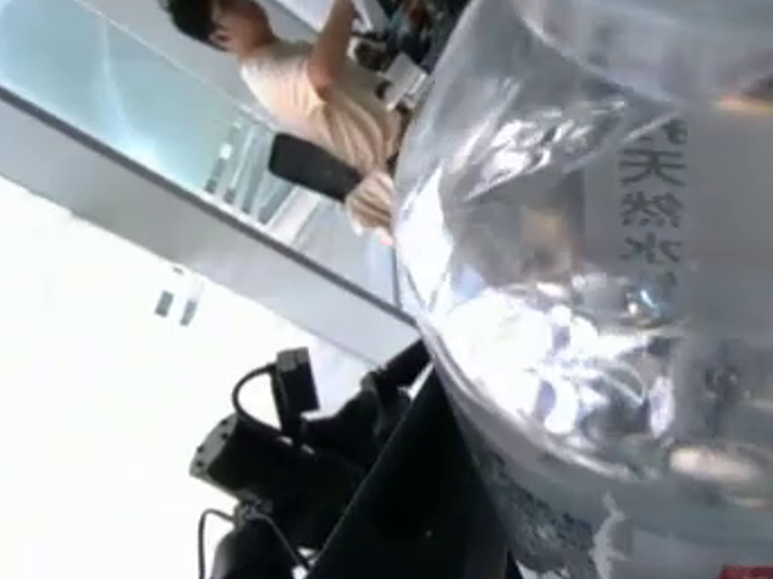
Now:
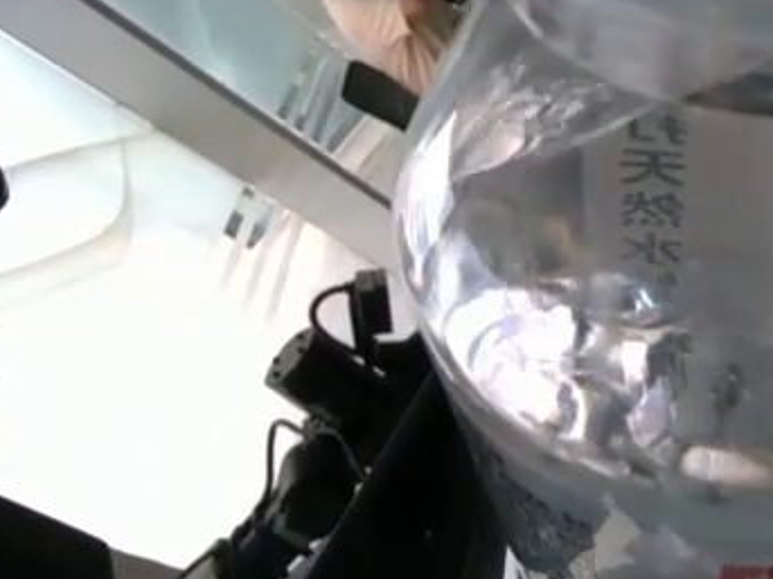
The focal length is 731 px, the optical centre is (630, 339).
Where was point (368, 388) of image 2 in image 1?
[298, 466]
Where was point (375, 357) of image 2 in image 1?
[303, 435]
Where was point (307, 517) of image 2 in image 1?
out of view
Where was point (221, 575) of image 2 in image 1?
out of view
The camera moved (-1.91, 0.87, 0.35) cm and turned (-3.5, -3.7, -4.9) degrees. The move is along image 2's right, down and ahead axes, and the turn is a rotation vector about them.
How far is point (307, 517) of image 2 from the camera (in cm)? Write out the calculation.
Same point in image 1: out of view, so can't triangulate
Estimated depth ≈ 52.5 cm
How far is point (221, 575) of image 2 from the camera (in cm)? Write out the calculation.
Same point in image 1: out of view, so can't triangulate
Estimated depth ≈ 53.4 cm
